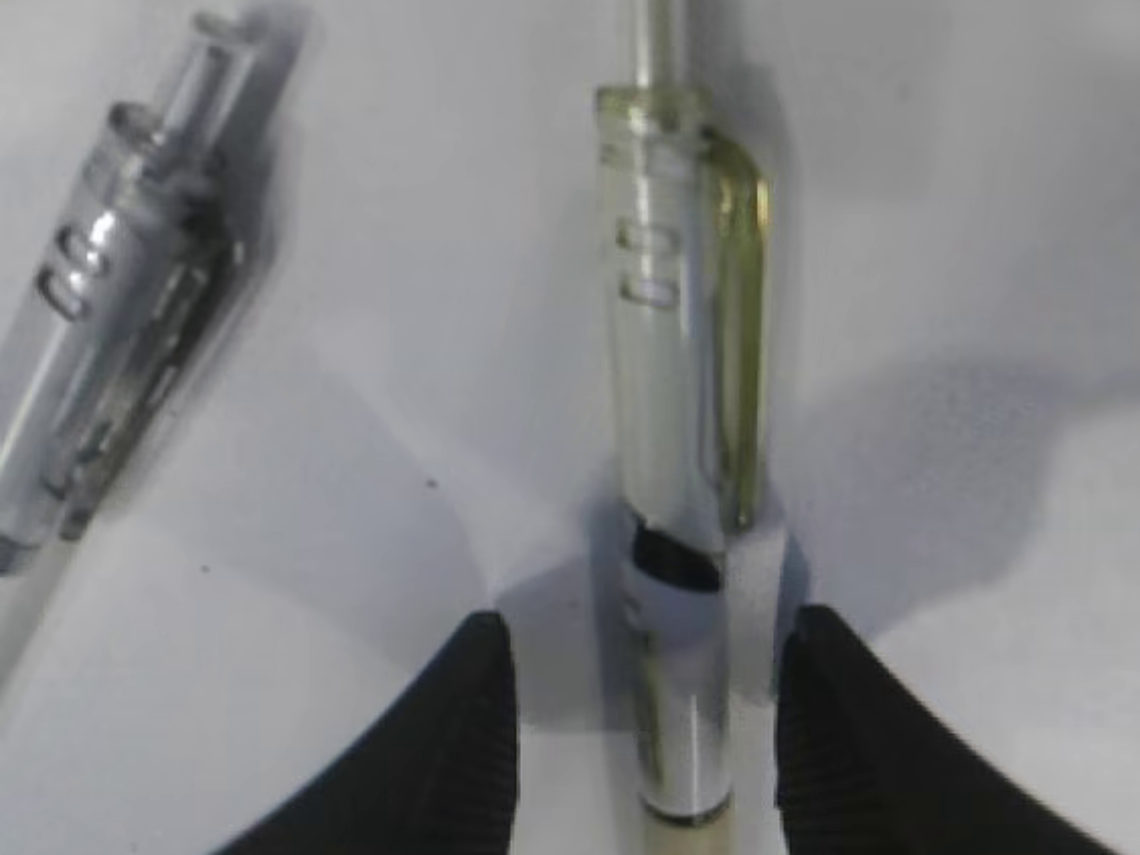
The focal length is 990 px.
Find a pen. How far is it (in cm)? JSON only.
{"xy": [685, 209], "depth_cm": 9.2}
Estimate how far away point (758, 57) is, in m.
0.094
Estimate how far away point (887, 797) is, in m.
0.078
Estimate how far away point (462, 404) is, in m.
0.109
